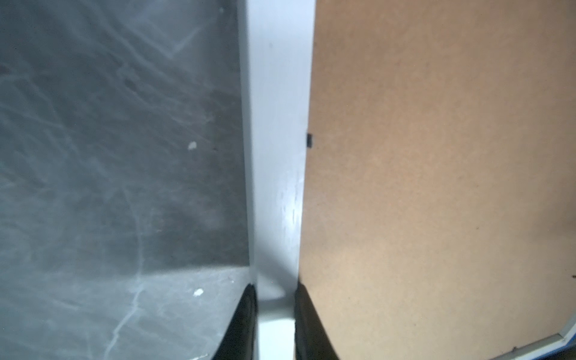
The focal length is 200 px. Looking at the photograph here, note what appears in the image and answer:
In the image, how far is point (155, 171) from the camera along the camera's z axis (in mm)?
80

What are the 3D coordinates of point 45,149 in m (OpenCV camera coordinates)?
(-0.080, -0.010, 0.069)

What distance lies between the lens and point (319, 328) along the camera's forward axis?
6.7 cm

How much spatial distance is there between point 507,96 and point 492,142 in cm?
1.8

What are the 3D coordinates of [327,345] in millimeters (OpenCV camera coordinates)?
(15, 46, 60)

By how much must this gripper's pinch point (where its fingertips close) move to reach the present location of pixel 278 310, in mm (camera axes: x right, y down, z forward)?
(1, 4, -4)

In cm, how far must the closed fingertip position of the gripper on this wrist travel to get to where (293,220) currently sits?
4.1

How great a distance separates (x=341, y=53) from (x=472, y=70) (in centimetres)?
5.5

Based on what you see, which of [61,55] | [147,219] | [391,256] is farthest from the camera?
[391,256]

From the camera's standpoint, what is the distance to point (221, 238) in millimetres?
97

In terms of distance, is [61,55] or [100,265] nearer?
[61,55]

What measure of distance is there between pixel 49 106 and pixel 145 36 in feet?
0.125

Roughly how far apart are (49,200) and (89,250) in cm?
2.3

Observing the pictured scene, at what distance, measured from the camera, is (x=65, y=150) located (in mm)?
70

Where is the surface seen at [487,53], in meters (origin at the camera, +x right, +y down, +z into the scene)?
(0.081, -0.046, 0.077)

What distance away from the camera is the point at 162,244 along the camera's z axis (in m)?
0.091

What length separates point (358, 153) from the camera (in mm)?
82

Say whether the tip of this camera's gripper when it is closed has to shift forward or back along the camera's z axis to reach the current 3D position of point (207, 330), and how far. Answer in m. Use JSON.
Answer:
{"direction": "forward", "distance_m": 0.022}

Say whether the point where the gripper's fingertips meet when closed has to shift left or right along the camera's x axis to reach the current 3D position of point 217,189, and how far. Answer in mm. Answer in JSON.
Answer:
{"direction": "left", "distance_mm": 26}

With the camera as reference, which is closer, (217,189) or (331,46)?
(331,46)

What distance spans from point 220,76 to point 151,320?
0.118 m

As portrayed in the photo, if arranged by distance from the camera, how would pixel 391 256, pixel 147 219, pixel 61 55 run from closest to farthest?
1. pixel 61 55
2. pixel 147 219
3. pixel 391 256

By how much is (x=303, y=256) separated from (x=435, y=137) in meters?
0.076

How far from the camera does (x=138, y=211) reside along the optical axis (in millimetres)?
84

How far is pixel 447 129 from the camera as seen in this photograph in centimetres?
8.4

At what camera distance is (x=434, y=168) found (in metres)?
0.090
